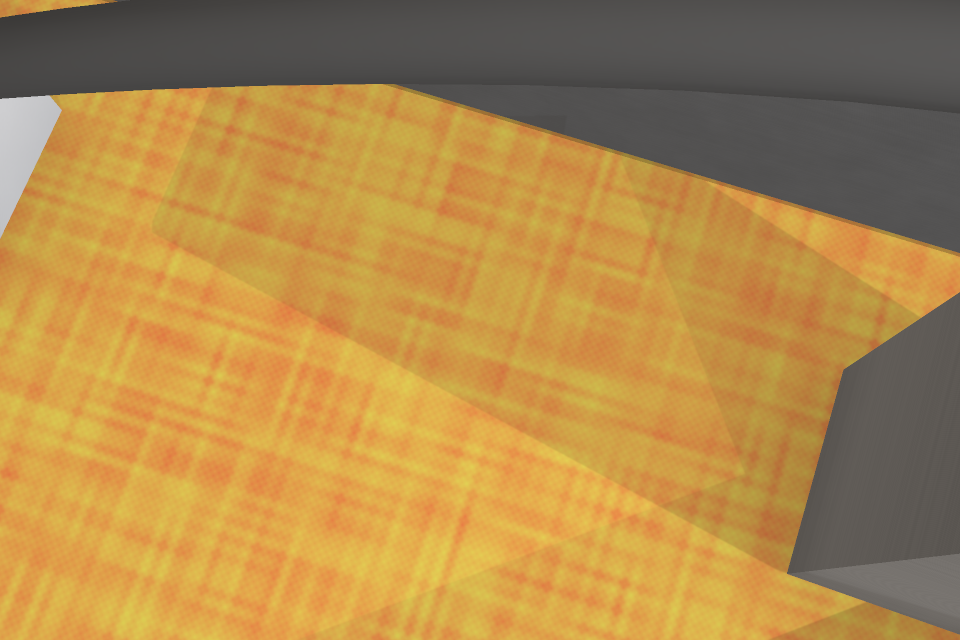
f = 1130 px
The spot at <480, 62> and the spot at <901, 338>: which is further from the camera? The spot at <901, 338>
Does the spot at <713, 463> fall at a range of less than 800 millimetres from the camera? Yes
Is the spot at <337, 426> more distant from the camera than 640 millimetres? No
Looking at this photo, what's the depth of the spot at <867, 383>? Don't use digits. Two hundred eighty-three millimetres
Give the depth of the spot at <497, 394> relative to the camera. Don't use digits. Three hundred thirteen millimetres
What's the z-distance of the spot at <84, 98> from the camera? Don't use digits. Three hundred thirty-five millimetres
